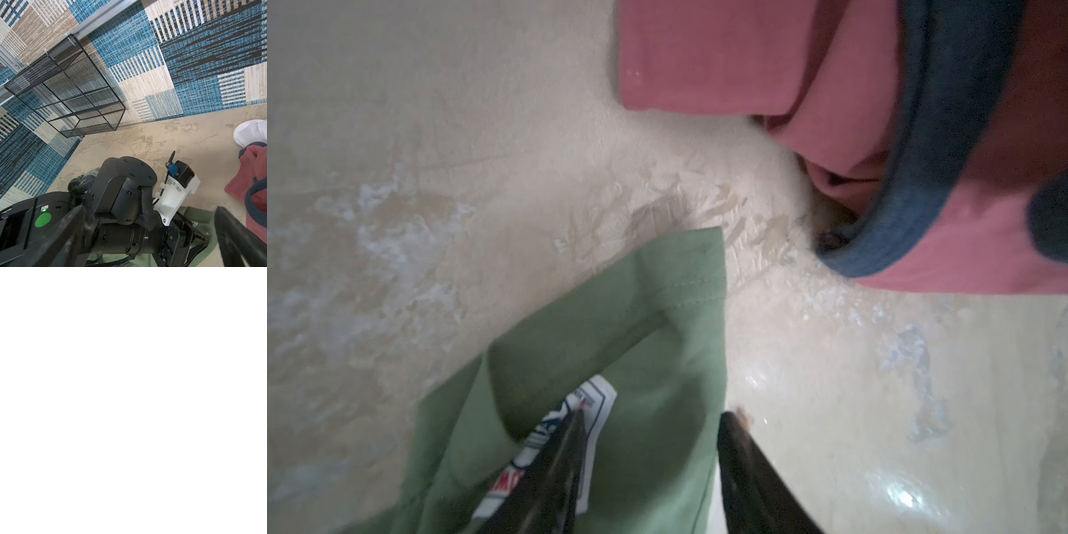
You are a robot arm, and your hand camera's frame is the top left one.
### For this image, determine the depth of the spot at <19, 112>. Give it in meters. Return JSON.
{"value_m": 0.74}

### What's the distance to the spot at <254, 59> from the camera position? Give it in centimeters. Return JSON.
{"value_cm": 37}

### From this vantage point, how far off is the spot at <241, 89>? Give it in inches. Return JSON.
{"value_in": 17}

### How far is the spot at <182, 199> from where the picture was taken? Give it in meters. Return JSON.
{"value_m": 0.24}

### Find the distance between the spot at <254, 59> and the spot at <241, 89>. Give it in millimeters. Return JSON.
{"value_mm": 86}

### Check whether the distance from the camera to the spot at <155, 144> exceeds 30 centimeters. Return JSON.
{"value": true}

